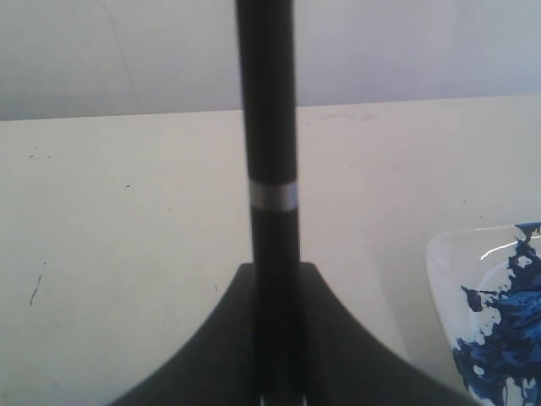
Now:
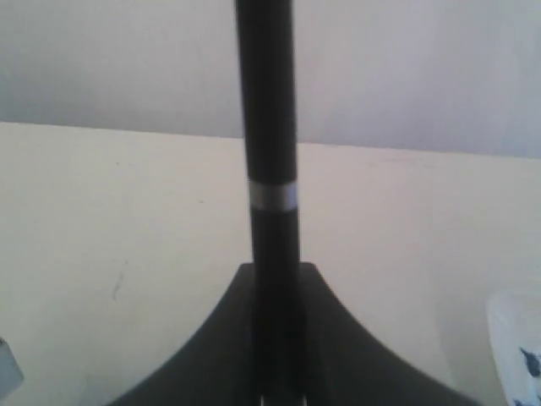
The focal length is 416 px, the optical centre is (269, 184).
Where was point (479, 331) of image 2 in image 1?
[419, 276]
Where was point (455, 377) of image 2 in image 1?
[399, 327]
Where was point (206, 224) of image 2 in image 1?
[133, 209]
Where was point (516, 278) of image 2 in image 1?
[452, 219]
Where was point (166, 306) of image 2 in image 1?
[94, 304]
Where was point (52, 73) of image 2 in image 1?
out of view
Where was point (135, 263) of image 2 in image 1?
[55, 262]
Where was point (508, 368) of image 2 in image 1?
[449, 310]
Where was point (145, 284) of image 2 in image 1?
[68, 284]
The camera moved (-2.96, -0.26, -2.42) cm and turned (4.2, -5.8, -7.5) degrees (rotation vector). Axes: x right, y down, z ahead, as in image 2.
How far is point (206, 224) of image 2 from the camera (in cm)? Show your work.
In image 1: (133, 209)
Lens distortion: small
Without the rotation = (133, 209) rotated by (-4.2, 5.8, 7.5) degrees = (174, 224)
Disparity in x = 174 − 206 = -32 px
Pixels from centre = 174 − 269 = -95 px
Depth = (focal length × move right − pixels from centre × move ahead) / disparity = (416 × (-2.96) − (-95) × (-2.42)) / (-32) = (-1231.36 − 229.9) / (-32) = -1461.26 / (-32) = 45.7 cm
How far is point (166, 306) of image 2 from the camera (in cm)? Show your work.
In image 1: (94, 304)
Lens distortion: small
Without the rotation = (94, 304) rotated by (-4.2, 5.8, 7.5) degrees = (123, 311)
Disparity in x = 123 − 166 = -43 px
Pixels from centre = 123 − 269 = -146 px
Depth = (focal length × move right − pixels from centre × move ahead) / disparity = (416 × (-2.96) − (-146) × (-2.42)) / (-43) = (-1231.36 − 353.32) / (-43) = -1584.68 / (-43) = 36.9 cm
